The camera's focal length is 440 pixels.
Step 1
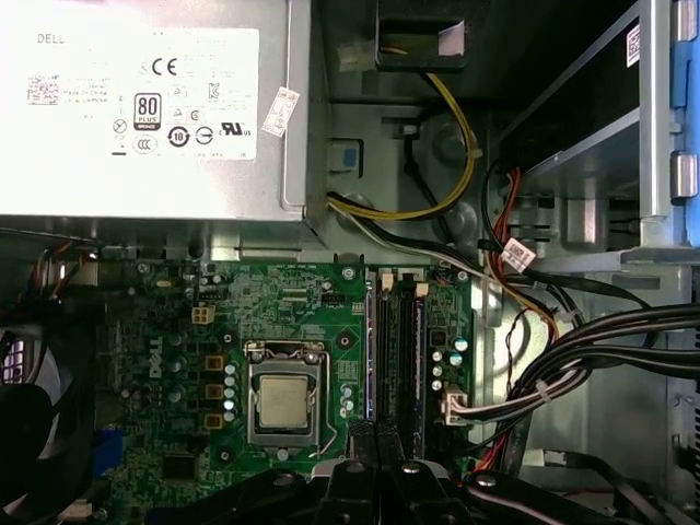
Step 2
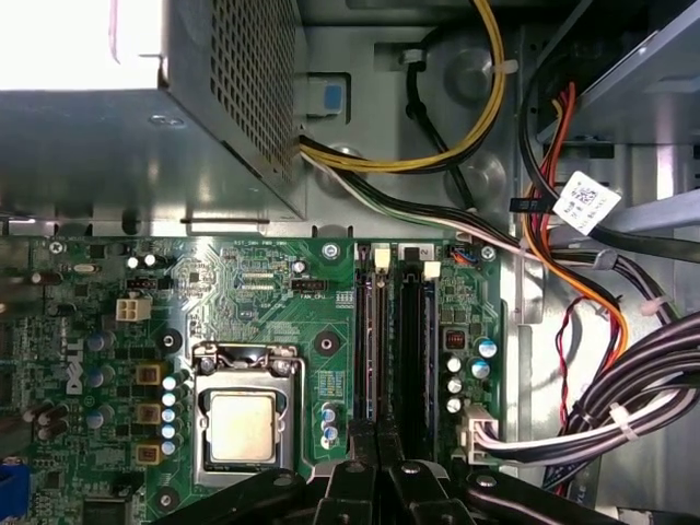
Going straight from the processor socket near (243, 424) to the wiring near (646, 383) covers one hundred fifty-eight millimetres.
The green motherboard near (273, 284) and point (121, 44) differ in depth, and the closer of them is point (121, 44).
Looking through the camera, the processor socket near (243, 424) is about one hundred ninety-six millimetres away.
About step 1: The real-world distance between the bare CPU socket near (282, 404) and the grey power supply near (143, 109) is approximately one hundred ninety-one millimetres.
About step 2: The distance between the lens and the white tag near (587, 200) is one hundred twenty millimetres.
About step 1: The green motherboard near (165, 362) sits two hundred seventy-six millimetres from the camera.
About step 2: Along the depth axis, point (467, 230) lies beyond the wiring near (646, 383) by fifty-seven millimetres.
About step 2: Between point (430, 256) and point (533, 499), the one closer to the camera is point (533, 499).
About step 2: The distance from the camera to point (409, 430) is one hundred eighty-nine millimetres.
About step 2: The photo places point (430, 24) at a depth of two hundred twelve millimetres.
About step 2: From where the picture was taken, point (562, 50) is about one hundred forty-eight millimetres away.
